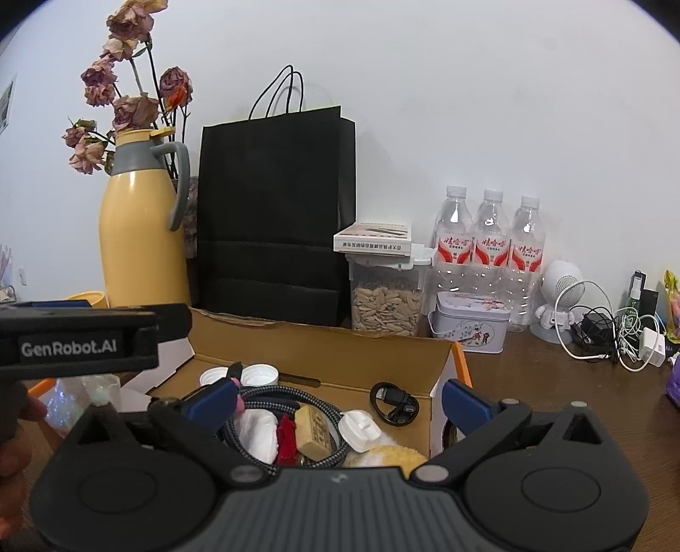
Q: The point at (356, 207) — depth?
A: 0.526 m
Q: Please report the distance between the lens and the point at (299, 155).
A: 0.408 m
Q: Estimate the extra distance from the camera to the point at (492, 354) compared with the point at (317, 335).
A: 0.094 m
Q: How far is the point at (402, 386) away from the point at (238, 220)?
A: 0.349 m
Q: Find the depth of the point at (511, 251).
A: 0.446 m
